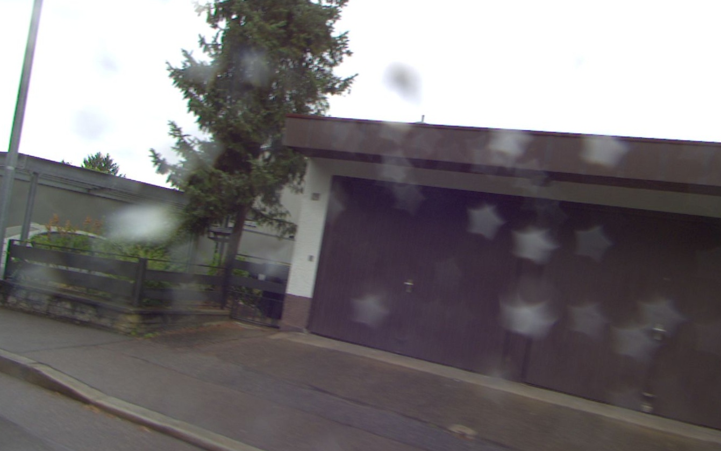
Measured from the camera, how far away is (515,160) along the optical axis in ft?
20.4

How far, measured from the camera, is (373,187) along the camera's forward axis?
7.67 meters

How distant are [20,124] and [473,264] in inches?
287

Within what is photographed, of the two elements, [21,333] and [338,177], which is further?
[338,177]

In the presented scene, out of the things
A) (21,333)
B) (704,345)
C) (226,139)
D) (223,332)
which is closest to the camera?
(704,345)

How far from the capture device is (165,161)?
8470 mm

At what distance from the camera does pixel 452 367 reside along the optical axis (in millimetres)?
6785

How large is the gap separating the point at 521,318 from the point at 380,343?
1960mm

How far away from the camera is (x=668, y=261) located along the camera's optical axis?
5969 mm

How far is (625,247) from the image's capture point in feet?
20.3

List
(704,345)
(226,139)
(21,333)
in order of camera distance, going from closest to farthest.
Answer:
(704,345) → (21,333) → (226,139)

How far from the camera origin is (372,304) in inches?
293

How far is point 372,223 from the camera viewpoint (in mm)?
7581

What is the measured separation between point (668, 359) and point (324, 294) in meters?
4.54

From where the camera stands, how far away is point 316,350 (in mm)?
6817

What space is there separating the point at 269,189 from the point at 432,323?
9.99 feet

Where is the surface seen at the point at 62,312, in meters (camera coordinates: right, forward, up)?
(-4.22, 7.75, -1.20)

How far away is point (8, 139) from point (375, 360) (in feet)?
21.8

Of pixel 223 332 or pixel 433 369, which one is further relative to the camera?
pixel 223 332

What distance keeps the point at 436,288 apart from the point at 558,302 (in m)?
1.58

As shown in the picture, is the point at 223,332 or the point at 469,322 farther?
the point at 223,332

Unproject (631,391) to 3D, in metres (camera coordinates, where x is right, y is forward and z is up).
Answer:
(3.17, 5.88, -1.86)

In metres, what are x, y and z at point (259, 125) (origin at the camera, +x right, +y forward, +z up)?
(-1.53, 8.44, 1.46)
